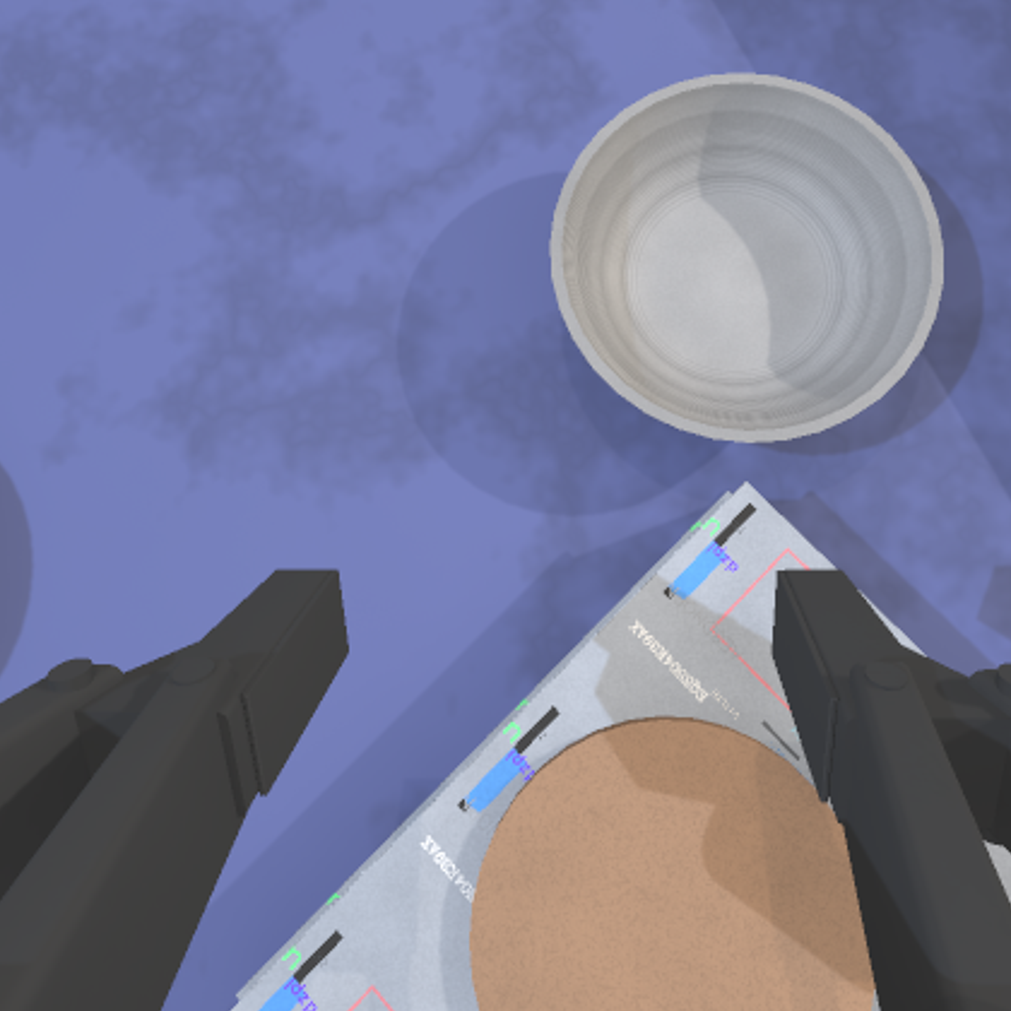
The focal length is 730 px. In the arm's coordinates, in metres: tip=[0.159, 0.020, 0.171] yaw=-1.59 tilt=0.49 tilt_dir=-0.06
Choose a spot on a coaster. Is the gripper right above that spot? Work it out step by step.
Coaster: at (670, 918)
Going straight down, the gripper lands at: (576, 586)
Gap right in the image ≈ 0.022 m
Gap up in the image ≈ -0.068 m
Image right, in the arm's axes = (cos(yaw), sin(yaw)) = (cos(-1.59), sin(-1.59)) = (-0.019, -1.000)
Image up, in the arm's axes = (-sin(yaw), cos(yaw)) = (1.000, -0.019)
Move = gap right × image right + gap up × image up = 0.022 × (-0.019, -1.000) + (-0.068) × (1.000, -0.019) = (-0.068, -0.021) m
New position = tip + move = (0.159, 0.020) + (-0.068, -0.021) = (0.091, -0.001) m
Length of the move = √((-0.068)² + (-0.021)²) = 0.071 m
Lined up (within 0.02 m)? 0.071 ≥ 0.02, so no
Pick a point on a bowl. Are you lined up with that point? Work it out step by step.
Bowl: at (747, 258)
Going straight down, the gripper lands at: (576, 586)
Gap right in the image ≈ 0.049 m
Gap up in the image ≈ 0.094 m
Image right, in the arm's axes = (cos(yaw), sin(yaw)) = (cos(-1.59), sin(-1.59)) = (-0.019, -1.000)
Image up, in the arm's axes = (-sin(yaw), cos(yaw)) = (1.000, -0.019)
Move = gap right × image right + gap up × image up = 0.049 × (-0.019, -1.000) + 0.094 × (1.000, -0.019) = (0.093, -0.051) m
New position = tip + move = (0.159, 0.020) + (0.093, -0.051) = (0.252, -0.031) m
Length of the move = √(0.093² + (-0.051)²) = 0.106 m
Lined up (within 0.02 m)? 0.106 ≥ 0.02, so no
